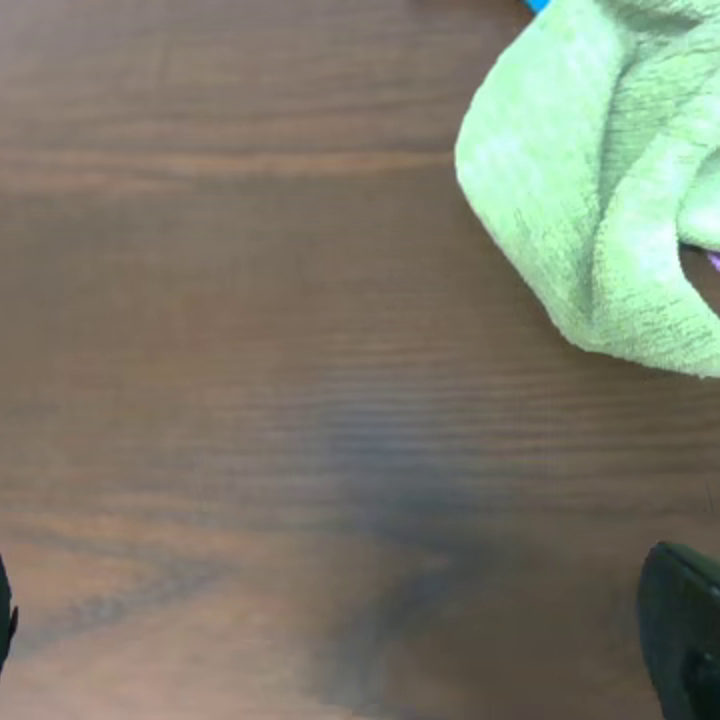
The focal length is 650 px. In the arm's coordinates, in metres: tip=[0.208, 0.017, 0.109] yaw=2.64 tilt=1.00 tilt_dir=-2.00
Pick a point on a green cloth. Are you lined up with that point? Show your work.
Green cloth: pixel (687, 123)
Spot straight below the gripper: (355, 684)
Gap right in the picture ≈ 0.115 m
Gap up in the picture ≈ 0.156 m
Picture right, in the arm's axes = (cos(yaw), sin(yaw)) = (cos(2.64), sin(2.64)) = (-0.877, 0.481)
Picture up, in the arm's axes = (-sin(yaw), cos(yaw)) = (-0.481, -0.877)
Move = gap right * picture right + gap up * picture up = 0.115 * (-0.877, 0.481) + 0.156 * (-0.481, -0.877) = (-0.176, -0.081) m
Target = tip + move = (0.208, 0.017) + (-0.176, -0.081) = (0.032, -0.064) m
Distance to move = sqrt((-0.176)^2 + (-0.081)^2) = 0.194 m
Lined up (within 0.02 m)? 0.194 >= 0.02, so no
